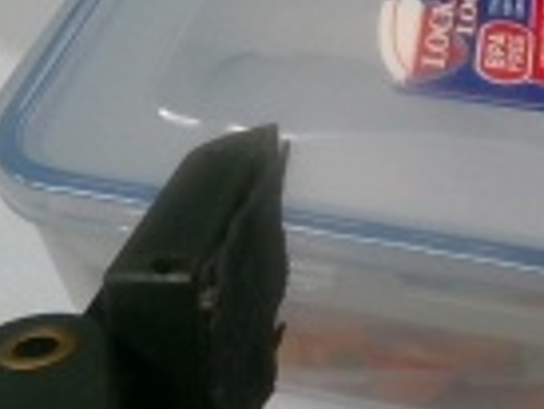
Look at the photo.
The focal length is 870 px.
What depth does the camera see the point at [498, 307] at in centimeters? About 15.1 centimeters.
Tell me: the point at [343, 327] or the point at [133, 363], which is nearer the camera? The point at [133, 363].
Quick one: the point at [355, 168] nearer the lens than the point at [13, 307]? Yes.
